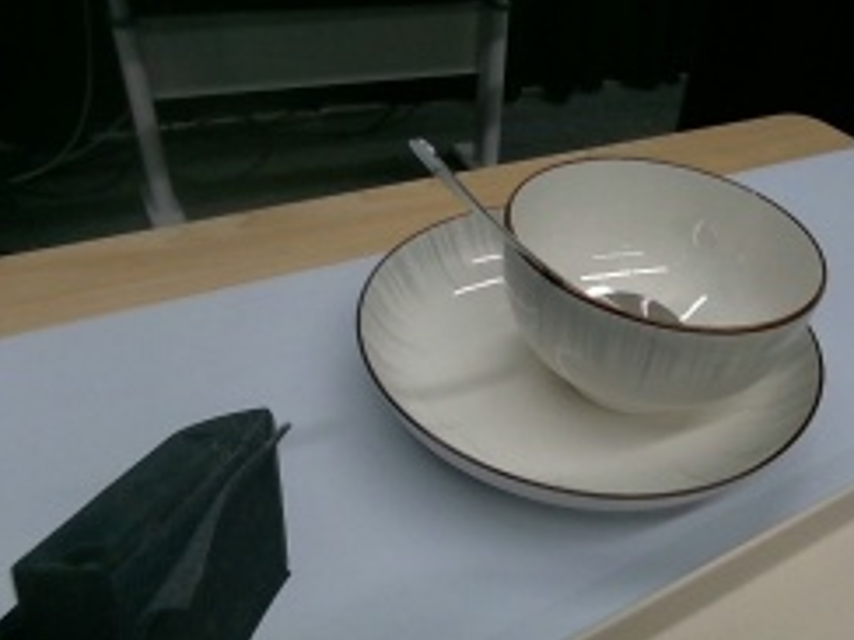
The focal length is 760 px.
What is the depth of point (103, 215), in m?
1.606
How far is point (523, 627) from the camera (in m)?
0.236
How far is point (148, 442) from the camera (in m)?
0.276
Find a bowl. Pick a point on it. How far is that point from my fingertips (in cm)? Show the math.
Where the fingertips would meet: at (576, 467), depth ≈ 11.4 cm
Bowl: at (663, 274), depth ≈ 31.7 cm
Forward = object depth - fingertip depth = 31.7 - 11.4 = 20.3 cm
Right of the fingertips ≈ 5.4 cm
Down from the fingertips ≈ -6.7 cm
Straight-line distance = √(forward² + right² + down²) = √(20.3² + 5.4² + (-6.7)²) = 22.0 cm
